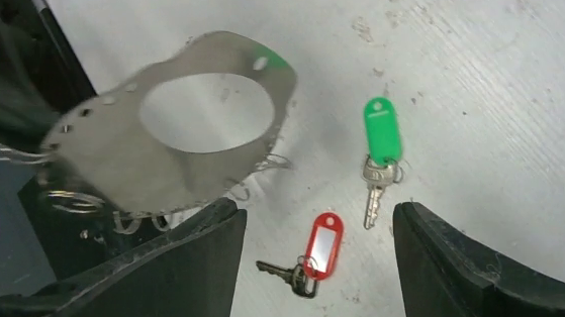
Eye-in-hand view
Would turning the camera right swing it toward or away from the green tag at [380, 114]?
toward
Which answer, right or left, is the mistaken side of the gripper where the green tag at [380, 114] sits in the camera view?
left
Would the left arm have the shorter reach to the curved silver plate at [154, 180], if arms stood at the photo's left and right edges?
yes
